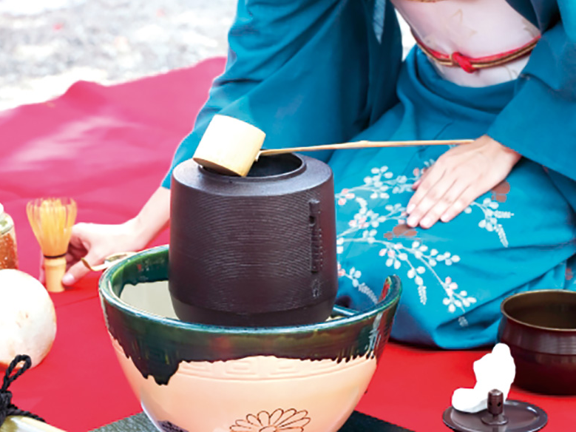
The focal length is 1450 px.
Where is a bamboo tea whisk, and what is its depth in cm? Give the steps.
Pixel: (52, 235)
Edge pixels: (51, 198), (55, 291)
Span in pixels = √((55 − 51)² + (291 − 198)²) = 93 px
Physical span ≈ 12.7 cm
Distance = focal length × physical span / span in pixels = 1450 × 12.7 / 93 = 198.0 cm
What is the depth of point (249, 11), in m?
2.023
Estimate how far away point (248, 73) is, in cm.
202.3
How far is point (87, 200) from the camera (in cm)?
247.6
